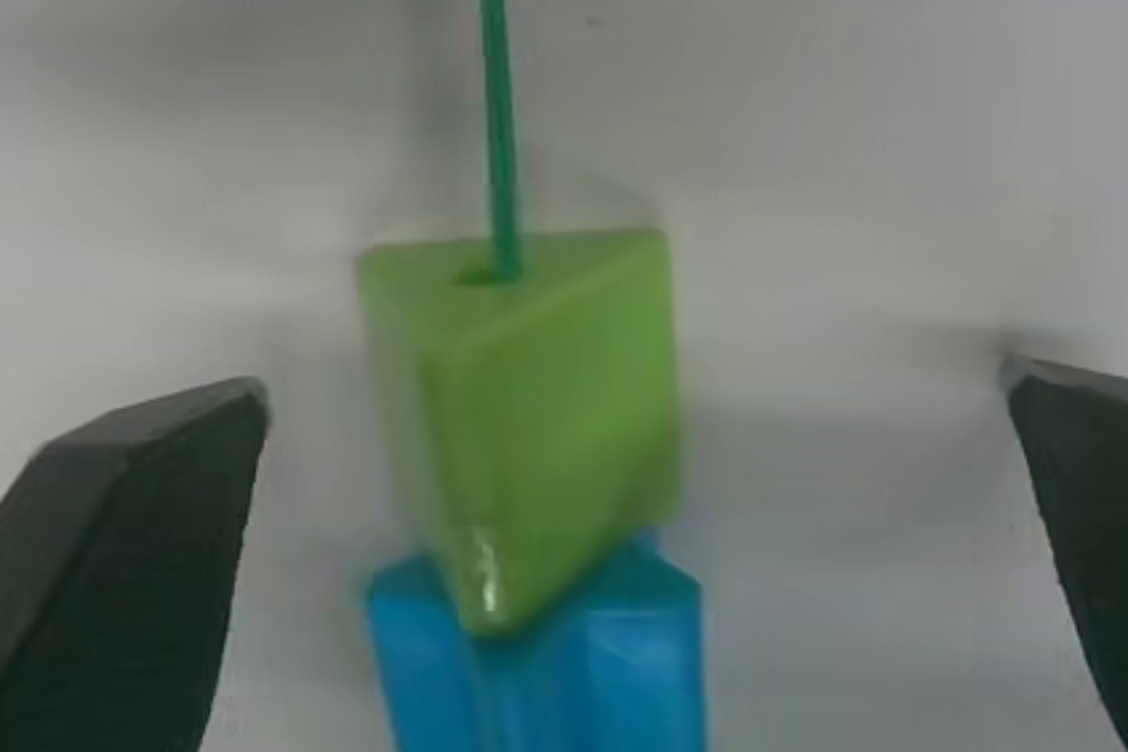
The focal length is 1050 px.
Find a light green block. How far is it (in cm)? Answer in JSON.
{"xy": [529, 398], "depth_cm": 8.8}
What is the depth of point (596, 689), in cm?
9.9
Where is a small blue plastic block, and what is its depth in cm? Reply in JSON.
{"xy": [558, 732], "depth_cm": 9.7}
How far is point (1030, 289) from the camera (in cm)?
10.1
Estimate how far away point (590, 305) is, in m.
0.089
